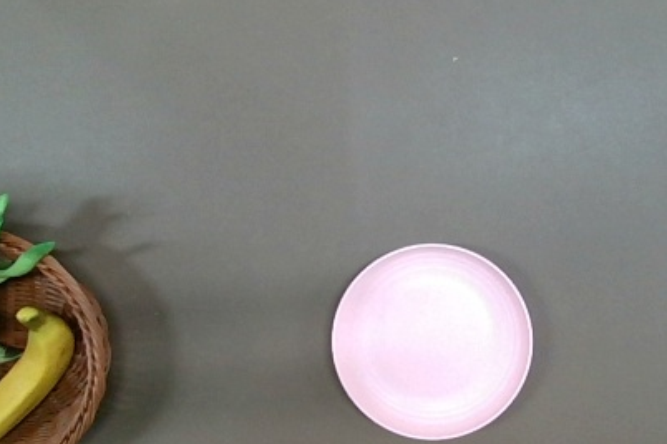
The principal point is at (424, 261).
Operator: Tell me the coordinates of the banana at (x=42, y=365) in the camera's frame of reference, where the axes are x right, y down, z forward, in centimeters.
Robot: -36.2, 9.9, 60.5
